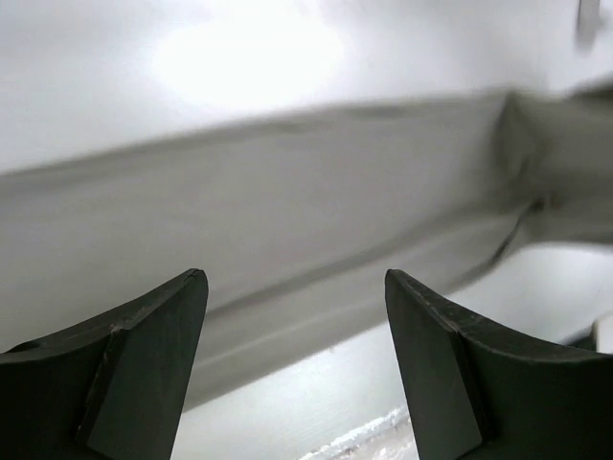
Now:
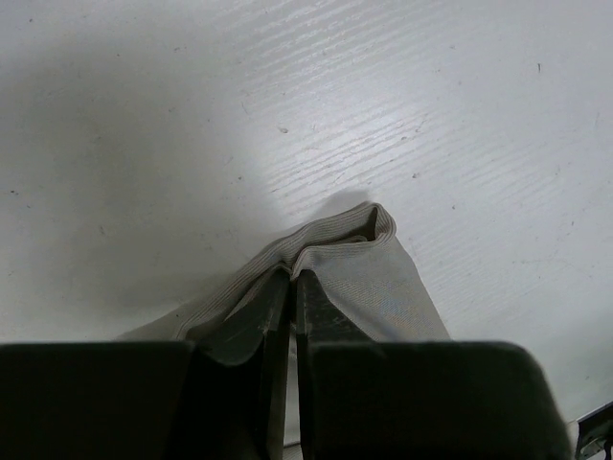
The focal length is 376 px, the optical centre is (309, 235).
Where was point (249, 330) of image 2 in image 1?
on the gripper
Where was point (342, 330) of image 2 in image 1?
on the gripper
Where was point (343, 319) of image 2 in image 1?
on the gripper
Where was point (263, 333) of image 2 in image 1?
on the gripper
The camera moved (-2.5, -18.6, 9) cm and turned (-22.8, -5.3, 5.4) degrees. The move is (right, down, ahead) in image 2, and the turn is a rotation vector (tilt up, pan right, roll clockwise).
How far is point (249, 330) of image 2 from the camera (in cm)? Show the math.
Same point in image 1: it moves with the camera, so can't triangulate
Depth by eye ≈ 8.5 cm
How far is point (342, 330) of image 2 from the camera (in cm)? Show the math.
Same point in image 1: it moves with the camera, so can't triangulate
Depth by eye ≈ 8.5 cm
